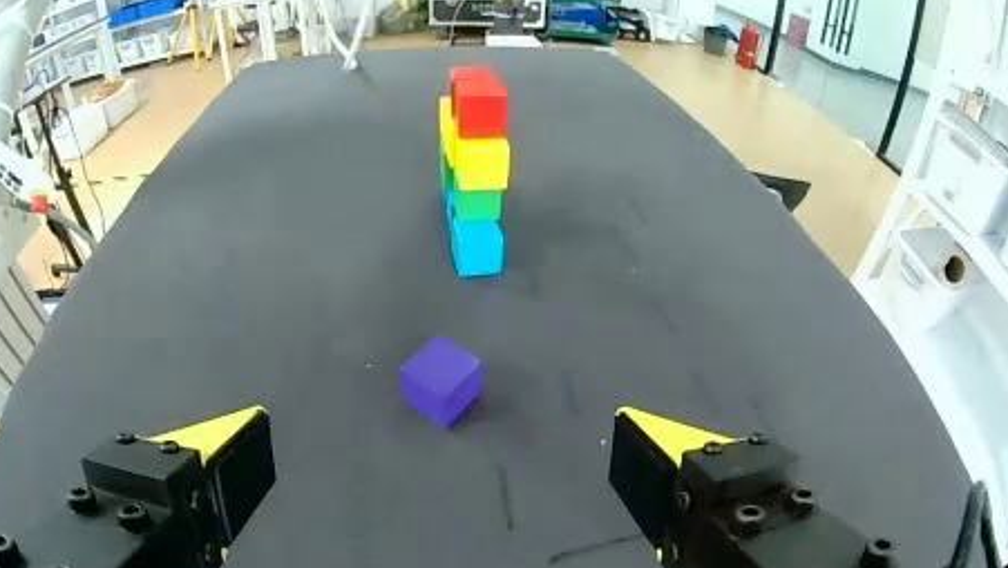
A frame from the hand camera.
To bring the red cube at (477, 92) over to the purple cube at (441, 379), does the robot need to move it down or up in the image?
Options: up | down

down

I'm curious, is the purple cube at (441, 379) wider than 6.6 cm?
Options: Yes | No

No

Tell me the move, in the camera's own directions (left/right, up/down, forward/back), that brings the yellow cube at (481, 159) to where the purple cube at (441, 379) is.
Options: right by 2 cm, up by 12 cm, back by 6 cm | right by 2 cm, down by 12 cm, back by 6 cm | left by 2 cm, up by 12 cm, back by 6 cm | left by 2 cm, down by 12 cm, back by 6 cm

left by 2 cm, down by 12 cm, back by 6 cm

For the red cube at (477, 92) to reach the blue cube at (477, 242), which vertical direction in the image does it need to move?
Options: down | up

down

